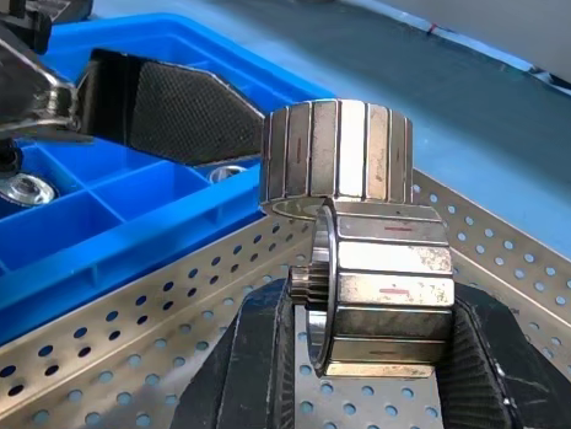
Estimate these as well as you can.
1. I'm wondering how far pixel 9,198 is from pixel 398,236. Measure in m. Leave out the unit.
0.233
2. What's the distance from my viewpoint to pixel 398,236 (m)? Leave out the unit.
0.087
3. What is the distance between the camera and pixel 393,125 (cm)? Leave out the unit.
10.5
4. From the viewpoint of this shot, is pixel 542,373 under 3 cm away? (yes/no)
No
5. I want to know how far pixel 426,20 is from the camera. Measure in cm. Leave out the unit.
70.7
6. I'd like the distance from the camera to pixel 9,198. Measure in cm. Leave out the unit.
25.5
